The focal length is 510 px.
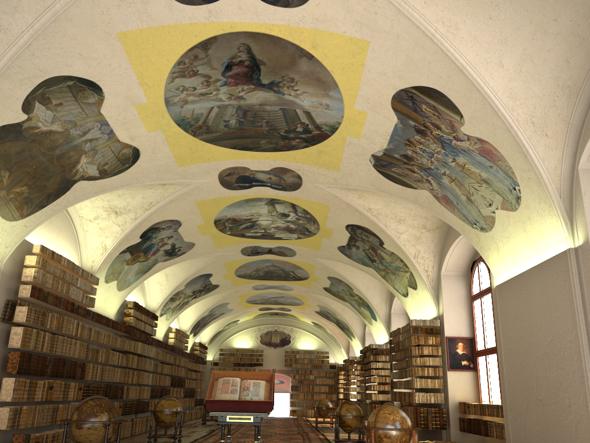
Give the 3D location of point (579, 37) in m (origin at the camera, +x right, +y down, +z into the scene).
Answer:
(4.18, -2.69, 7.61)

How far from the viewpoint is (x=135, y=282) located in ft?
63.4

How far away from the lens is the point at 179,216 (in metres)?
16.7

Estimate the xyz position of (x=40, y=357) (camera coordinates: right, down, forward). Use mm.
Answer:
(-6029, 3233, 12161)

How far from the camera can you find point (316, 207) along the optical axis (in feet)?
54.4

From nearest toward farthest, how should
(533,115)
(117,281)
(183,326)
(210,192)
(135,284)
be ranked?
(533,115) < (210,192) < (117,281) < (135,284) < (183,326)

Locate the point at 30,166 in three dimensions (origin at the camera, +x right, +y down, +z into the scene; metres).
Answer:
(-5.41, -1.12, 10.56)

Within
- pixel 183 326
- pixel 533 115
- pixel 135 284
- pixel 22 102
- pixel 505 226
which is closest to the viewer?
pixel 533 115

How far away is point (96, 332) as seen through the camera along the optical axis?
15668 mm

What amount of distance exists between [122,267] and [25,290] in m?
5.72

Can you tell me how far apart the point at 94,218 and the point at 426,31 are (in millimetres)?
11307

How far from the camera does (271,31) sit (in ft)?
29.3

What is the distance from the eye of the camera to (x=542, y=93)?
8.32 metres

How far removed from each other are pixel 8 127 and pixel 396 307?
17939mm

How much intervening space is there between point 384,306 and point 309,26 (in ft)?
55.7

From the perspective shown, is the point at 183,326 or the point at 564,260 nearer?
the point at 564,260

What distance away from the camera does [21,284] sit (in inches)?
492

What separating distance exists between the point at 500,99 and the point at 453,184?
9.87ft

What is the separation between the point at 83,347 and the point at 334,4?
11721 millimetres

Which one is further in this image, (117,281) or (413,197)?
(117,281)

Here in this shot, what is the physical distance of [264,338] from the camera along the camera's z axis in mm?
40451

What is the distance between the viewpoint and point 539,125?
28.0ft

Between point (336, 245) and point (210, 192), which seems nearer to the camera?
point (210, 192)
